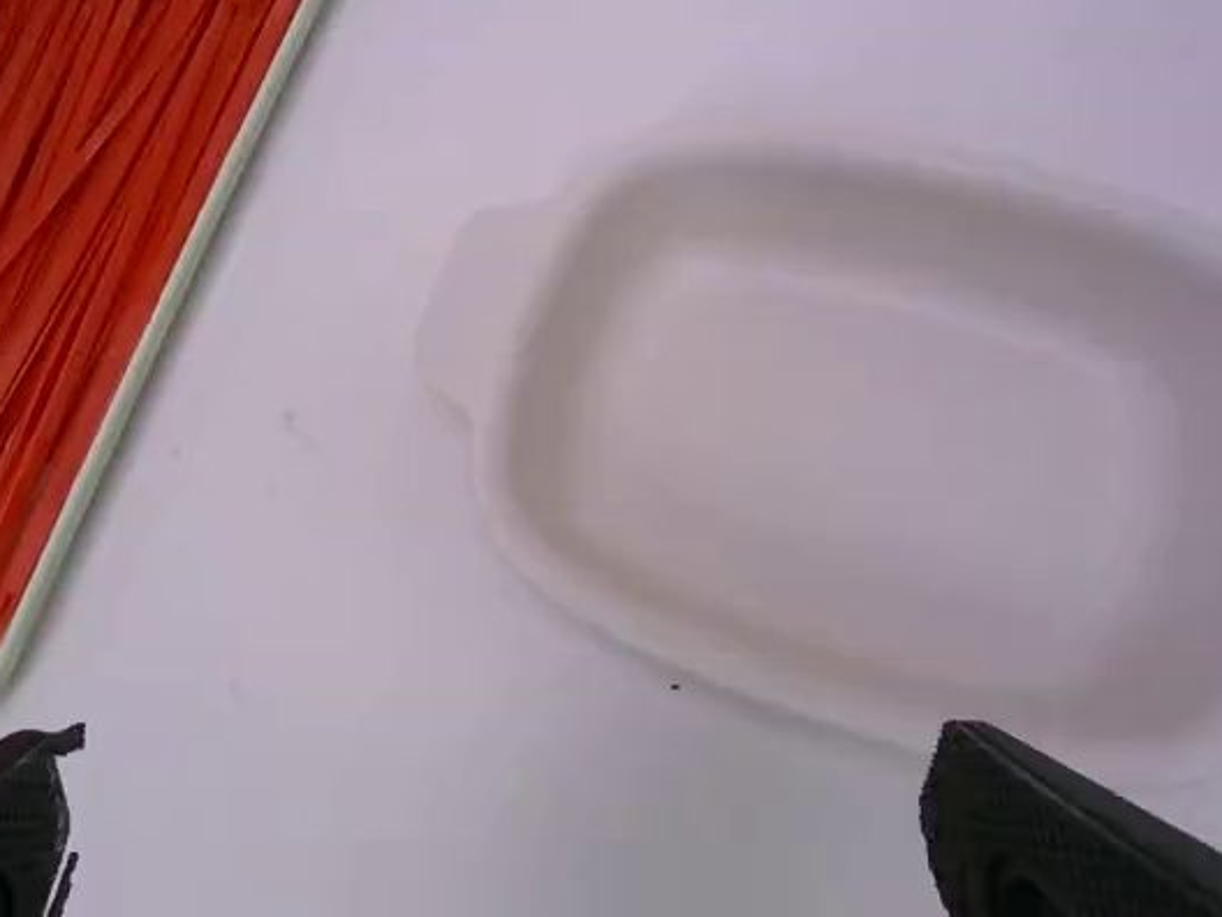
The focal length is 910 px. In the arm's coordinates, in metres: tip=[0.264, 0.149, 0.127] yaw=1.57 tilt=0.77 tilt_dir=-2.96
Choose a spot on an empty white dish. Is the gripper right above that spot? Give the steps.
Empty white dish: at (862, 438)
Spot straight below the gripper: (609, 749)
Gap right in the picture ≈ 0.075 m
Gap up in the picture ≈ 0.083 m
Picture right, in the arm's axes = (cos(yaw), sin(yaw)) = (cos(1.57), sin(1.57)) = (0.001, 1.000)
Picture up, in the arm's axes = (-sin(yaw), cos(yaw)) = (-1.000, 0.001)
Move = gap right × picture right + gap up × picture up = 0.075 × (0.001, 1.000) + 0.083 × (-1.000, 0.001) = (-0.083, 0.075) m
Goal = tip + move = (0.264, 0.149) + (-0.083, 0.075) = (0.181, 0.224) m
Length of the move = √((-0.083)² + 0.075²) = 0.112 m
Lined up (within 0.02 m)? 0.112 ≥ 0.02, so no
